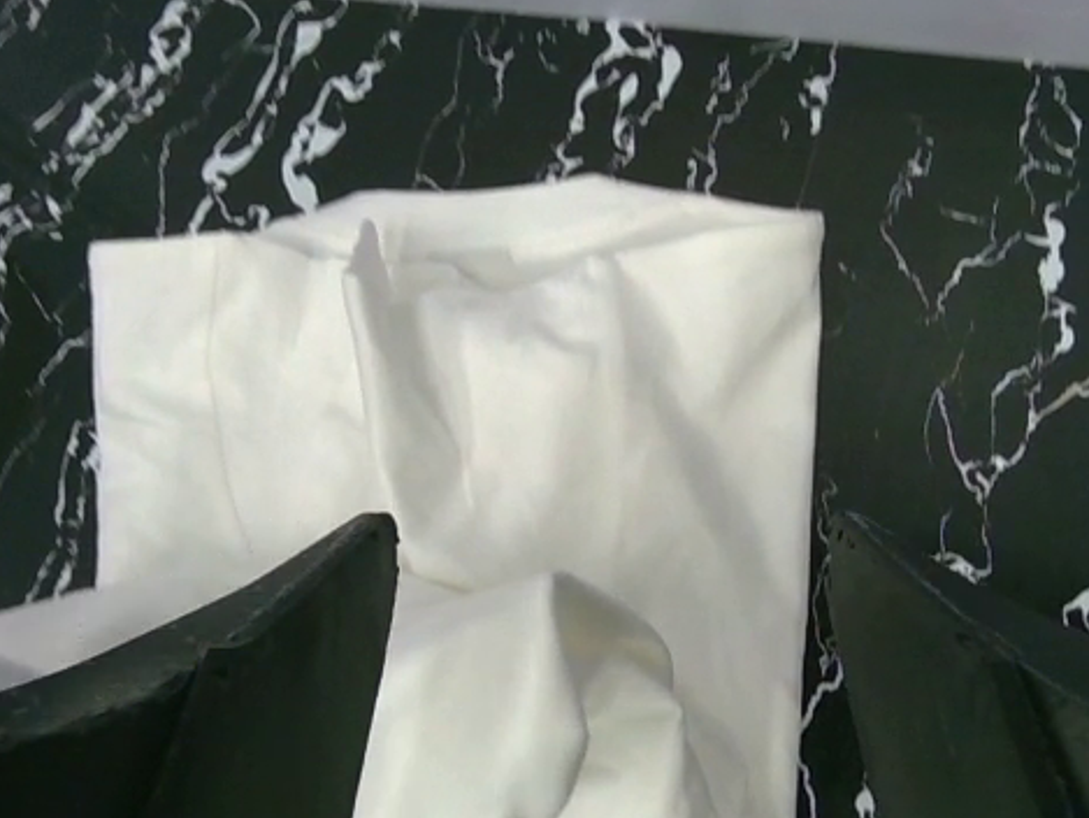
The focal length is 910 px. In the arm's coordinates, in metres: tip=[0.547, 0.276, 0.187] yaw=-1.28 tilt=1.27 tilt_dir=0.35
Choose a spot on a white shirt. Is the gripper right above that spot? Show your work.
White shirt: at (563, 435)
Spot straight below the gripper: (703, 661)
Error right in the image ≈ -0.043 m
Error up in the image ≈ 0.073 m
Image right, in the arm's axes = (cos(yaw), sin(yaw)) = (cos(-1.28), sin(-1.28)) = (0.287, -0.958)
Image up, in the arm's axes = (-sin(yaw), cos(yaw)) = (0.958, 0.287)
Move = error right · image right + error up · image up = -0.043 · (0.287, -0.958) + 0.073 · (0.958, 0.287) = (0.058, 0.062) m
Goal = tip + move = (0.547, 0.276) + (0.058, 0.062) = (0.605, 0.338) m
Distance to move = √(0.058² + 0.062²) = 0.085 m
Lined up (within 0.02 m)? 0.085 ≥ 0.02, so no
